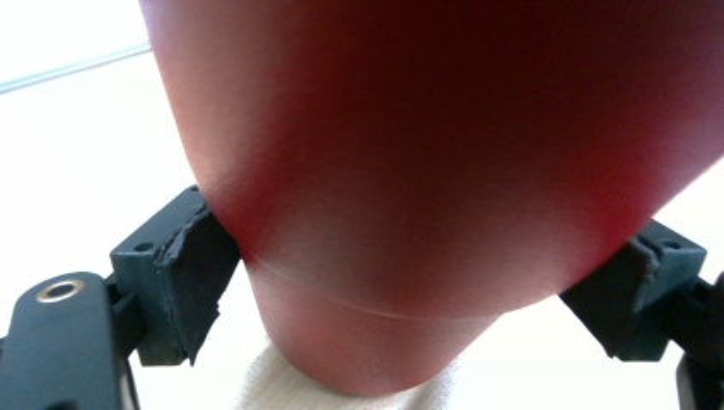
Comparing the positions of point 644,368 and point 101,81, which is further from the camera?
point 101,81

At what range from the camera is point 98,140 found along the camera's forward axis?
0.16 metres

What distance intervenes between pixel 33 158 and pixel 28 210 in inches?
1.18

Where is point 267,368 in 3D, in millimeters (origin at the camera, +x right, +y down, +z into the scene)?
(-28, 48, 110)

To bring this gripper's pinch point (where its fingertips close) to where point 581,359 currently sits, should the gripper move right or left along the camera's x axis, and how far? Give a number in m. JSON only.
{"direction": "right", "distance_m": 0.064}

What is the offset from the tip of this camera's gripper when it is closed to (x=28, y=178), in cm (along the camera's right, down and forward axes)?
(-14.1, -1.2, 3.3)

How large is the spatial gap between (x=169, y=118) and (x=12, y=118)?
6.5 centimetres

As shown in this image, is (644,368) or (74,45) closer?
(644,368)

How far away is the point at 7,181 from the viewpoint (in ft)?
0.47

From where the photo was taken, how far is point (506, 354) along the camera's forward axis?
122 mm

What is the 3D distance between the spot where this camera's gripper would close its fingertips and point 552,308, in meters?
0.07

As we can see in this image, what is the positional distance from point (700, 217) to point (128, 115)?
27.9 centimetres

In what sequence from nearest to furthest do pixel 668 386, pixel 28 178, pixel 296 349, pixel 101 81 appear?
pixel 296 349 → pixel 668 386 → pixel 28 178 → pixel 101 81

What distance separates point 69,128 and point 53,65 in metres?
0.04

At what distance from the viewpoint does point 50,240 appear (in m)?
0.13

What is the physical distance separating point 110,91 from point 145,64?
2.9 centimetres

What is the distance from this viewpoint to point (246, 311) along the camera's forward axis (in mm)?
120

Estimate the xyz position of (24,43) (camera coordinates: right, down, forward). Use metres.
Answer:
(-0.175, -0.084, 0.191)

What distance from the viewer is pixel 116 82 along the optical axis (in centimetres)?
19.1

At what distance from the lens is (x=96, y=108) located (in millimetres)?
176

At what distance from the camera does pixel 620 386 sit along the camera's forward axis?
0.390 feet

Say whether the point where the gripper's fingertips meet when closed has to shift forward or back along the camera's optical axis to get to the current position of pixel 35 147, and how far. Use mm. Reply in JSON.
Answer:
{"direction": "forward", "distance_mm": 43}

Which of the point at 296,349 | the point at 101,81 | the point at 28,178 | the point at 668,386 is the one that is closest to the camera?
the point at 296,349

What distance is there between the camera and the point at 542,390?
0.12 meters

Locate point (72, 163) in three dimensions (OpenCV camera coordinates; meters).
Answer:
(-0.120, -0.017, 0.152)

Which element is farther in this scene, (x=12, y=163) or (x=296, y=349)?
(x=12, y=163)
